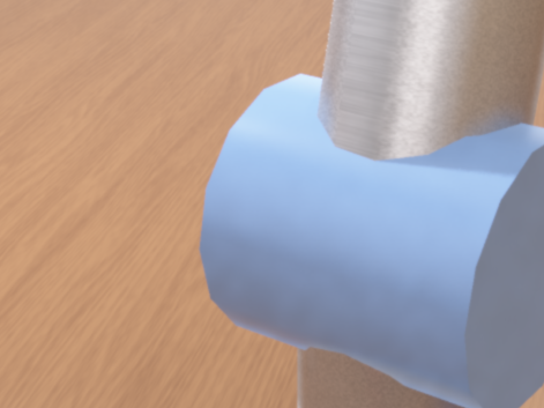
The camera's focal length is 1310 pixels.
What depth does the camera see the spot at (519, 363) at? 444 millimetres.
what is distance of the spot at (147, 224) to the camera 925 millimetres.
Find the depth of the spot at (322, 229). 430 millimetres.
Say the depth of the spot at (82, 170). 1022 millimetres.
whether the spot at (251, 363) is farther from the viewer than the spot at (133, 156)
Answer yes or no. No.
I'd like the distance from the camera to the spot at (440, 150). 424 millimetres.
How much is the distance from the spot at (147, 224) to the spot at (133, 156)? 137 millimetres.
